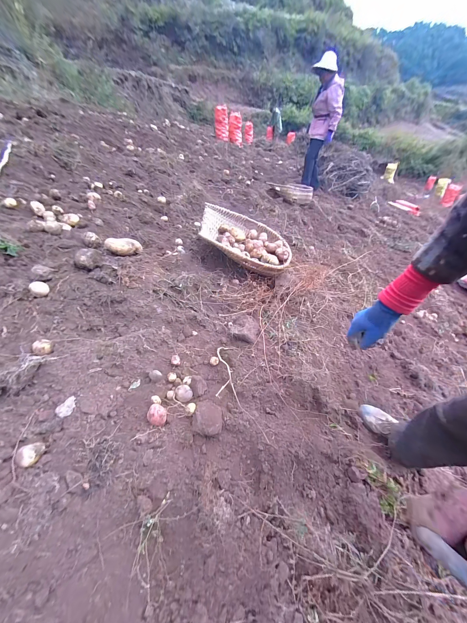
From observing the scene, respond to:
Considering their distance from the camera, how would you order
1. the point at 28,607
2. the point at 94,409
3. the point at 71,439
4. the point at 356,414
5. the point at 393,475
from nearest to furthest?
the point at 28,607
the point at 71,439
the point at 94,409
the point at 393,475
the point at 356,414

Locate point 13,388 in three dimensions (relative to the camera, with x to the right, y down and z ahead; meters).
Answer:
(-0.586, 0.205, 0.571)

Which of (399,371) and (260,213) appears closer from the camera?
(399,371)

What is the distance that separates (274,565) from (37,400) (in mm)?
747

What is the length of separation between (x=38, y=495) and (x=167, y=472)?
0.908 ft

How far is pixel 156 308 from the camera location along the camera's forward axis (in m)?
0.932

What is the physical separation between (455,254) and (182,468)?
0.746 metres

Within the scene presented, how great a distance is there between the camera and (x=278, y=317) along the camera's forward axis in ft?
3.495

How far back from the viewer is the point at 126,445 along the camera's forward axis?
588 millimetres

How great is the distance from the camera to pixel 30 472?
1.667 ft

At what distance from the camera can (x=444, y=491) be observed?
32.0cm

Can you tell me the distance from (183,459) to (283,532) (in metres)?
0.313

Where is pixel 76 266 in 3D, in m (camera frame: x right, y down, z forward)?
(-0.663, -0.189, 0.906)

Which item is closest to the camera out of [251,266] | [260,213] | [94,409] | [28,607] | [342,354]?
[28,607]

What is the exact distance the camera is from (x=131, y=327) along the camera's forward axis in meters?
0.857

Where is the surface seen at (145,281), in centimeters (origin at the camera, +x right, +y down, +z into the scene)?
(-38.3, -12.8, 93.1)

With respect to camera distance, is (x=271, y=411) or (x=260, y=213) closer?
(x=271, y=411)

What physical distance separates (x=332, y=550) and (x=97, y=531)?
1.924 ft

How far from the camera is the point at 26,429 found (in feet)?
1.791

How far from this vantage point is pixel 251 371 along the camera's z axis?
82.5 centimetres

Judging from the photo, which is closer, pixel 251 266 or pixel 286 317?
pixel 286 317

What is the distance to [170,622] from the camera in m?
0.433

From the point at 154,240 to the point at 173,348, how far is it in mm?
705
